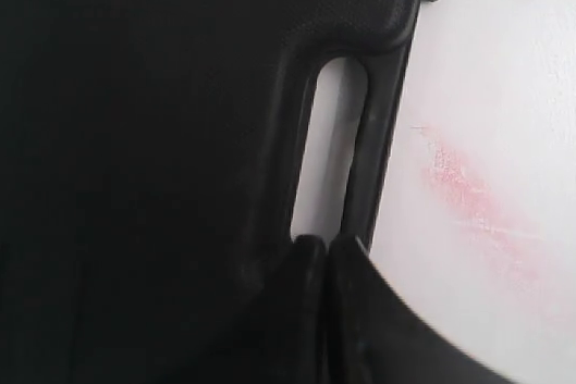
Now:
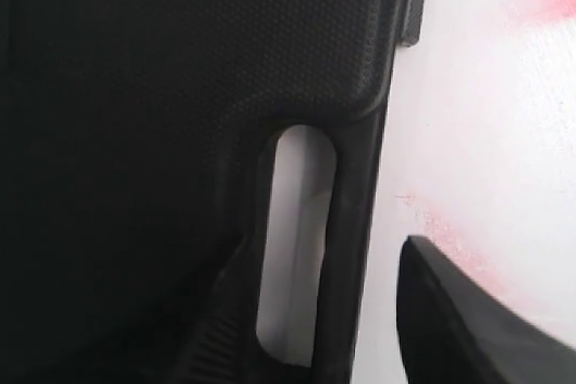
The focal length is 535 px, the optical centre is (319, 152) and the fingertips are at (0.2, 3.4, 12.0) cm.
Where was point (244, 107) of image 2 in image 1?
[301, 30]
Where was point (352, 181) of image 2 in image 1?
[379, 100]
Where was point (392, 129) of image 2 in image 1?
[413, 72]
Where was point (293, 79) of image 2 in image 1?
[340, 11]
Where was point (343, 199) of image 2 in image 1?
[371, 115]
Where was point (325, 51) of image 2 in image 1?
out of view
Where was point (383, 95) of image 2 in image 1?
[409, 31]
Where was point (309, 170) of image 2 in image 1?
[344, 97]
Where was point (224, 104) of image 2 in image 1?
[285, 27]
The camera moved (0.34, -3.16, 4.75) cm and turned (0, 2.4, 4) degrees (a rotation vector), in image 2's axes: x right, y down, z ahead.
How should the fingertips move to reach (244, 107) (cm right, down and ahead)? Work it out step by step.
In image 1: (301, 30)
Lens distortion: small
Without the rotation = (301, 30) rotated by (0, -2.4, -4) degrees = (270, 32)
Disparity in y = 32 - 107 = -75 px
Pixels from centre = 32 - 152 = -120 px
Depth = (focal length * move down - pixels from centre * move ahead) / disparity = (535 * (-3.16) - (-120) * 4.75) / (-75) = (-1690.6 - (-570)) / (-75) = -1120.6 / (-75) = 14.9 cm
Right of the camera = (x - centre x) * depth / focal length = (244 - 319) * 14.9 / 535 = -2.1 cm
Down from the camera = (y - centre y) * depth / focal length = (107 - 152) * 14.9 / 535 = -1.3 cm
Offset = (right, down, depth) - fingertips = (-2.1, -1.3, 14.9) - (0.2, 3.4, 12.0) = (-2.3, -4.7, 2.9) cm
Between the fingers? no
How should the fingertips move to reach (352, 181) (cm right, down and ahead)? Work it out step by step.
In image 1: (379, 100)
Lens distortion: small
Without the rotation = (379, 100) rotated by (0, -2.4, -4) degrees = (353, 97)
Disparity in y = 97 - 181 = -84 px
Pixels from centre = 97 - 152 = -55 px
Depth = (focal length * move down - pixels from centre * move ahead) / disparity = (535 * (-3.16) - (-55) * 4.75) / (-84) = (-1690.6 - (-261.25)) / (-84) = -1429.35 / (-84) = 17.0 cm
Right of the camera = (x - centre x) * depth / focal length = (352 - 319) * 17.0 / 535 = 1.0 cm
Down from the camera = (y - centre y) * depth / focal length = (181 - 152) * 17.0 / 535 = 0.9 cm
Offset = (right, down, depth) - fingertips = (1.0, 0.9, 17.0) - (0.2, 3.4, 12.0) = (0.8, -2.5, 5.0) cm
Between the fingers? no
